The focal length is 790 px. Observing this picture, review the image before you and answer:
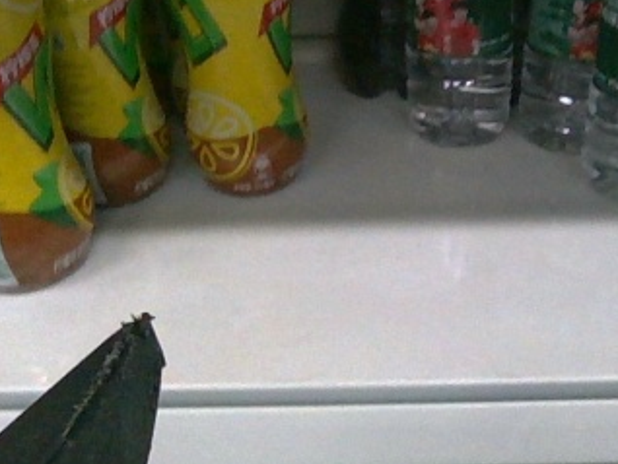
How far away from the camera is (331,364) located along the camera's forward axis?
33.2cm

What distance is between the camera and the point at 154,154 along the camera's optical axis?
43.0 cm

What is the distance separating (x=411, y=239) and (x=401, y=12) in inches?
6.36

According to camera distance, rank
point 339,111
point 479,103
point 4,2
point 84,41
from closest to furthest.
1. point 4,2
2. point 84,41
3. point 479,103
4. point 339,111

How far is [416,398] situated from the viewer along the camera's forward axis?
0.321 m

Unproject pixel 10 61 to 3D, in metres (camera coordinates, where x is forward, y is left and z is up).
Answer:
(0.321, 0.117, 0.068)

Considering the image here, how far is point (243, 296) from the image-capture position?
1.220 feet

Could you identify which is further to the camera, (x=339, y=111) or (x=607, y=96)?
(x=339, y=111)

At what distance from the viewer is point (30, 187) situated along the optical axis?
35.4 cm

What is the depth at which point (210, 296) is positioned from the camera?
14.71 inches

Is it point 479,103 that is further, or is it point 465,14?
point 479,103

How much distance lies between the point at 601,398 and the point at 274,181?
208 mm

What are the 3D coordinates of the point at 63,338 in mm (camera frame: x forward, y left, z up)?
(356, 105, -46)

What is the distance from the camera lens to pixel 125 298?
0.376 meters

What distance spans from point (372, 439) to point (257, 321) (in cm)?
7.5

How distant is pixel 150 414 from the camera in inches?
4.02

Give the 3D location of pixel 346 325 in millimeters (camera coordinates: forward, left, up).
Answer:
(351, -18, -42)

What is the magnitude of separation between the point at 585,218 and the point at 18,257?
27.8cm

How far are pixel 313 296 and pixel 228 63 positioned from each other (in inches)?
4.84

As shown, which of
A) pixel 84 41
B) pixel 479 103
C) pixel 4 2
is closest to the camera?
pixel 4 2

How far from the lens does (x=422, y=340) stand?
0.339 meters

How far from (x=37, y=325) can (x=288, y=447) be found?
0.127 m

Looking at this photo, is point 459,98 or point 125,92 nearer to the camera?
point 125,92
